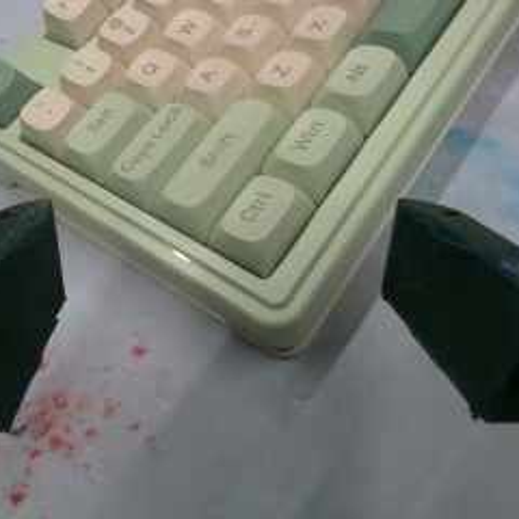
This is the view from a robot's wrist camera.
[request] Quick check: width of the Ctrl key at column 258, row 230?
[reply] About 0.017 m.
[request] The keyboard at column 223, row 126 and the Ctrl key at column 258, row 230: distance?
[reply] About 0.034 m.
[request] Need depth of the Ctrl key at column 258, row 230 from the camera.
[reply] About 0.109 m.
